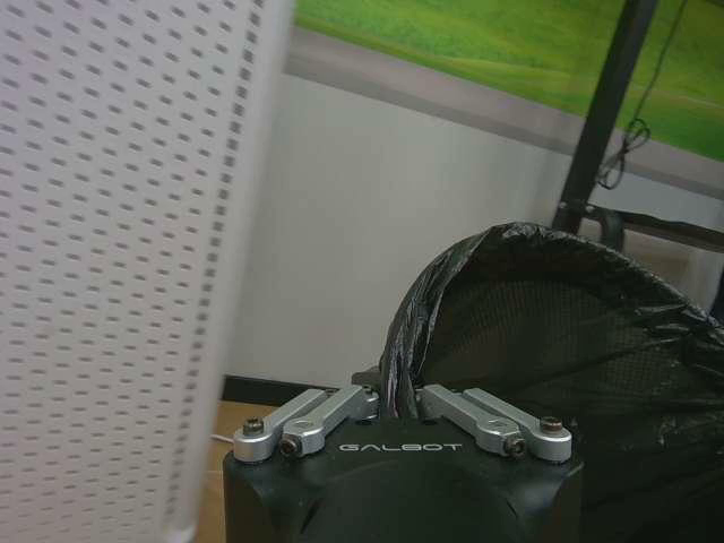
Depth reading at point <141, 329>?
38 centimetres.
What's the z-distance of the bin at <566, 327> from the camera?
28 centimetres.
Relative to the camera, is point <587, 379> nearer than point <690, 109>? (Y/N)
Y.
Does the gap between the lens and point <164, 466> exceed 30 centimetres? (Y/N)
Y.
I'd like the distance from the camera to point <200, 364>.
40 centimetres.
